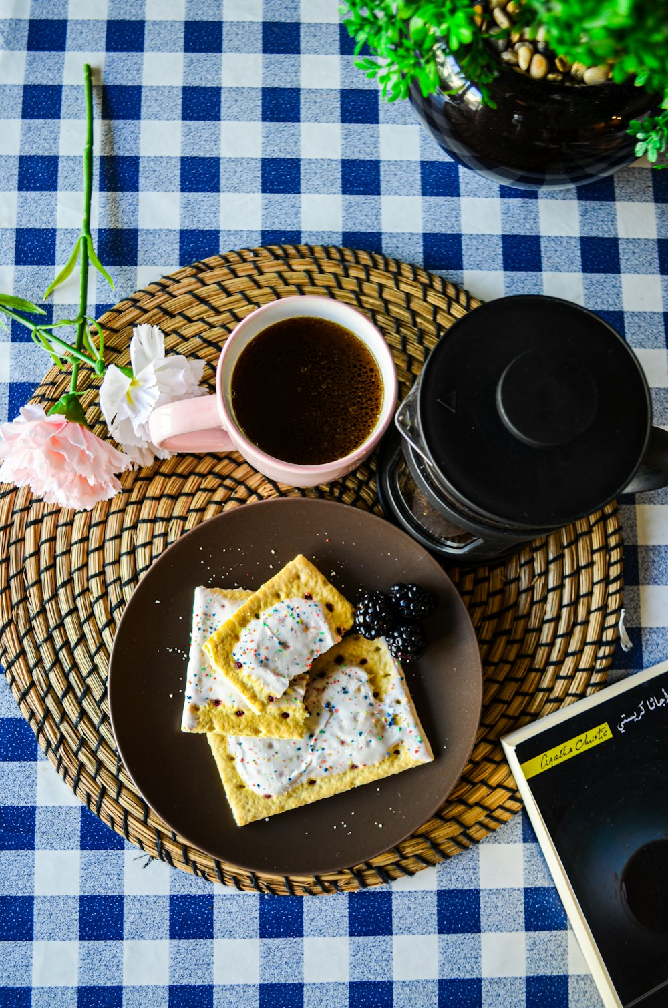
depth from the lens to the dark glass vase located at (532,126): 22.0 inches.
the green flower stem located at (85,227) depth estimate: 24.3 inches.
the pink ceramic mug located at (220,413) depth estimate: 21.5 inches.
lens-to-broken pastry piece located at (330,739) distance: 23.2 inches.
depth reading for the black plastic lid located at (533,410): 18.8 inches.
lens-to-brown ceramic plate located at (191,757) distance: 23.3 inches.
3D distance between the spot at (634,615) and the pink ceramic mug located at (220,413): 11.0 inches.
